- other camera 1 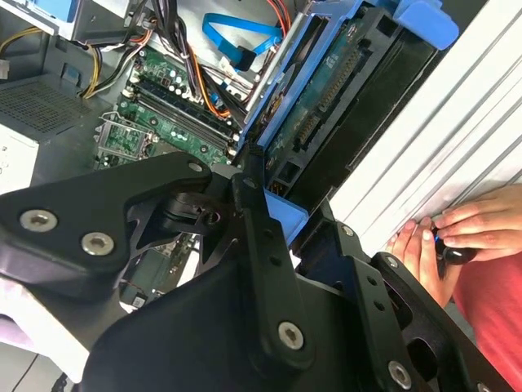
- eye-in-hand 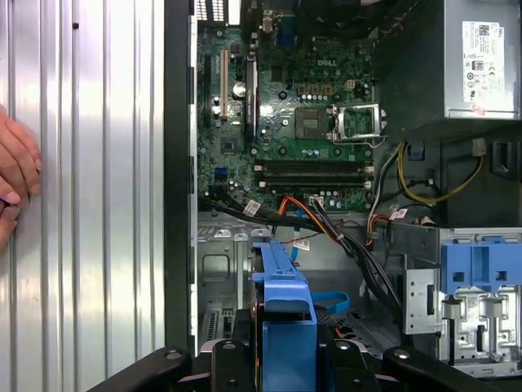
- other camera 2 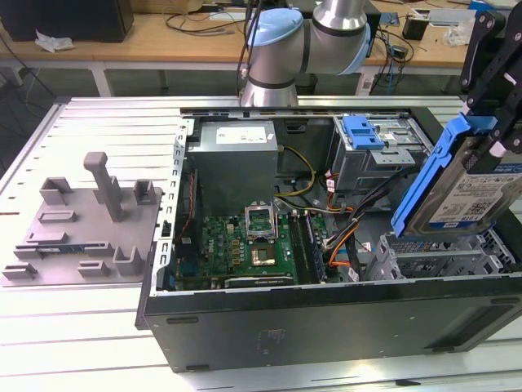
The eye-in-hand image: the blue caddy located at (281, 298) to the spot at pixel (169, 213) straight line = 6.7 inches
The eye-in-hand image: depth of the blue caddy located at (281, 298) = 4.7 inches
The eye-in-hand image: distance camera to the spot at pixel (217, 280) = 17.4 inches
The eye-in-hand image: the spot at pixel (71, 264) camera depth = 16.9 inches
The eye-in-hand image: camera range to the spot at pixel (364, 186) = 17.4 inches
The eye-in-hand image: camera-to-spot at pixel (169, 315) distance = 10.5 inches
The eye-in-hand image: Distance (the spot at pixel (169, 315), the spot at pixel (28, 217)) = 11.3 inches
